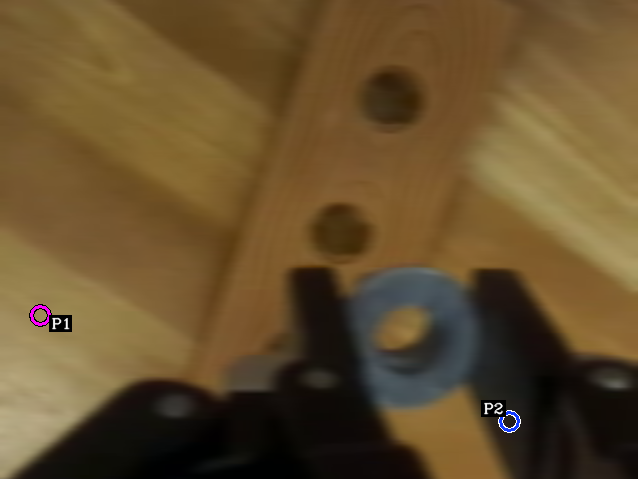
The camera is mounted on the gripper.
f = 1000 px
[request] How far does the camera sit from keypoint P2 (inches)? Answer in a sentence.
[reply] Keypoint P2 sits about 6.2 inches away.
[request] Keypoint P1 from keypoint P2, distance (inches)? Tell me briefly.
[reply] Just about 4.4 inches.
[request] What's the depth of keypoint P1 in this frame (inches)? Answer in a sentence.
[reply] Its depth is about 8.7 inches.
